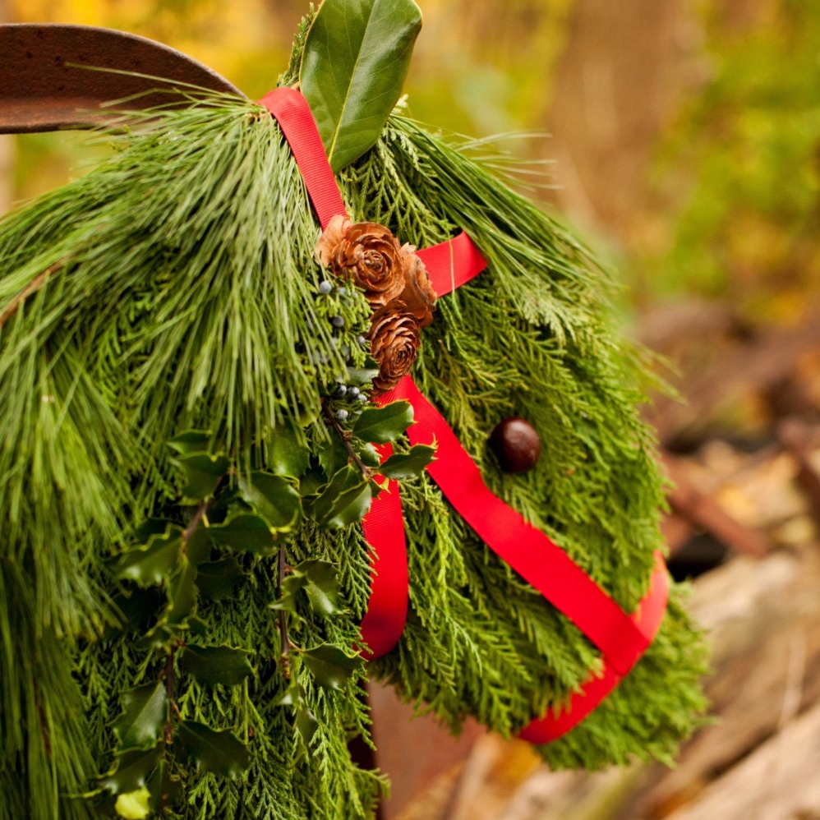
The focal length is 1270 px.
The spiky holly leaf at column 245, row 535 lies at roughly 65 cm from the camera.
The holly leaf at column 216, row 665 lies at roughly 67 cm from the camera.
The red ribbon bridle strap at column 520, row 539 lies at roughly 81 cm from the camera.
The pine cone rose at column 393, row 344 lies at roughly 72 cm from the camera.
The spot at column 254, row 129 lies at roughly 71 cm from the camera.
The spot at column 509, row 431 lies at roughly 80 cm from the camera.
